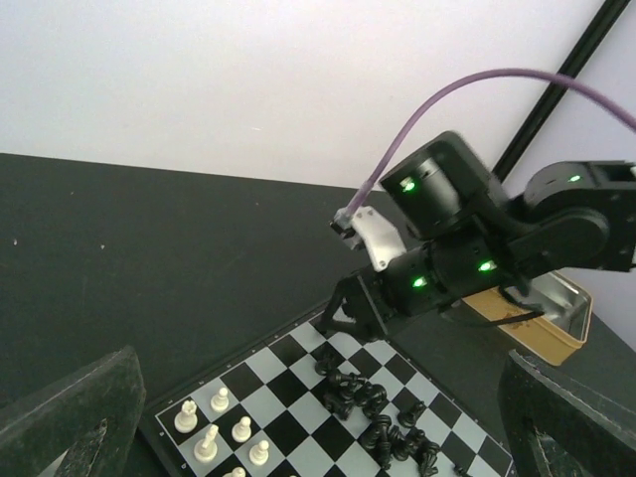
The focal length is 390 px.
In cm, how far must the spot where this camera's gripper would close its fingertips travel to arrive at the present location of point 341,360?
34.9

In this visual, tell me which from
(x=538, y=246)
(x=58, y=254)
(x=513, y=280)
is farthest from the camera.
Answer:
(x=58, y=254)

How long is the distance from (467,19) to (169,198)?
1.959 feet

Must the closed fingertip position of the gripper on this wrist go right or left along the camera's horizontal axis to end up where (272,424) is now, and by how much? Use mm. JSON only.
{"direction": "left", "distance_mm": 43}

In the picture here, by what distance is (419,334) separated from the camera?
531 millimetres

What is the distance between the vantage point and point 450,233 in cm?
30.6

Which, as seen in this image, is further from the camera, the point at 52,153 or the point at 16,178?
the point at 52,153

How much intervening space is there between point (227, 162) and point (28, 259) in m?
0.369

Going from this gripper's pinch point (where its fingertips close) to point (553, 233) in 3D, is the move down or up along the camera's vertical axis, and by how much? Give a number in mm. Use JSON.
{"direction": "up", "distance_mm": 39}

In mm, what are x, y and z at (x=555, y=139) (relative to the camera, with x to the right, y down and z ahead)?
(532, -231, 872)

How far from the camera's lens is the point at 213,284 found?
47.5cm

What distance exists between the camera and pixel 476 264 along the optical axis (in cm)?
29.3

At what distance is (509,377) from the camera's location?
0.295ft

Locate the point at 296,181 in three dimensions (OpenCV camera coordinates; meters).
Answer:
(-0.047, -0.123, 0.795)

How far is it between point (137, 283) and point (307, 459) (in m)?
0.262

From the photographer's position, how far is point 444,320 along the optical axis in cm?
57.2

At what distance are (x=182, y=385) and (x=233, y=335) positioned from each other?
86 mm

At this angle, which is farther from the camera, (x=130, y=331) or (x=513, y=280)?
(x=130, y=331)

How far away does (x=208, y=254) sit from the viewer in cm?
51.2

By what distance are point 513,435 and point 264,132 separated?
672 millimetres

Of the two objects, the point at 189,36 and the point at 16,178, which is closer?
the point at 16,178

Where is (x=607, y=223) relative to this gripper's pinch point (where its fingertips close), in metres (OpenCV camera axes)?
(0.178, -0.045, 0.143)

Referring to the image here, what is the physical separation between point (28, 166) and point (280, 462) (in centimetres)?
51.3

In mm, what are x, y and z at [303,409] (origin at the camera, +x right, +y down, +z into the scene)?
(-15, 160, 369)

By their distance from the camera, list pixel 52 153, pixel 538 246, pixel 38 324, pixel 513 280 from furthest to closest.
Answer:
pixel 52 153, pixel 38 324, pixel 513 280, pixel 538 246

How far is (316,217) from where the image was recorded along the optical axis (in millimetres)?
675

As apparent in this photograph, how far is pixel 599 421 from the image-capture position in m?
0.065
